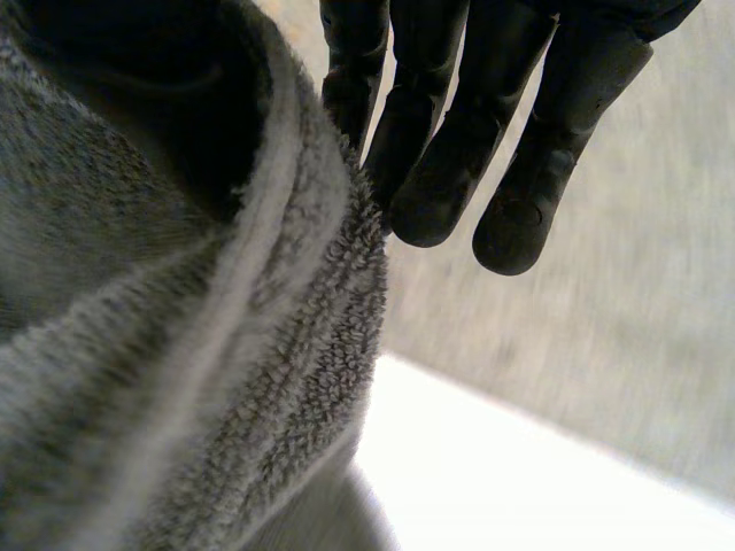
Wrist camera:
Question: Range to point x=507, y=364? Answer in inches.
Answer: approximately 23.9 inches

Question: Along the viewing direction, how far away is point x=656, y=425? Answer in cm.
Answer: approximately 54.7 centimetres

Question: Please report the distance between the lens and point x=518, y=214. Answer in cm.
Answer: approximately 11.9 centimetres

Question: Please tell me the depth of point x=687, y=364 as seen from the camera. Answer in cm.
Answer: approximately 53.2 centimetres

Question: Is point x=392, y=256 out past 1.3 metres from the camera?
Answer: nope

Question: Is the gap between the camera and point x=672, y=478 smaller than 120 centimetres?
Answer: yep

